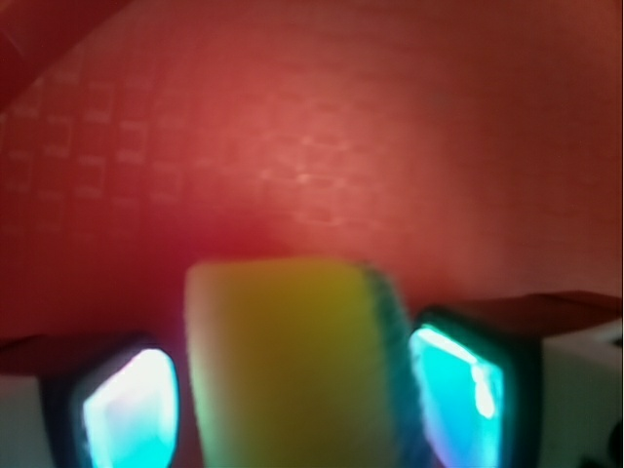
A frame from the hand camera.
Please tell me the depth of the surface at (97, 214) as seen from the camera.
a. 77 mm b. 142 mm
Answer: a. 77 mm
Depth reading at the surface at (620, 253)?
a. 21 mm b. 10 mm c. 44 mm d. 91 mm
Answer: d. 91 mm
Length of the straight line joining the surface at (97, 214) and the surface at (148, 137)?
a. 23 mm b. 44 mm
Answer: a. 23 mm
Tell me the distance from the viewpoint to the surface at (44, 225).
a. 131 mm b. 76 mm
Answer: b. 76 mm
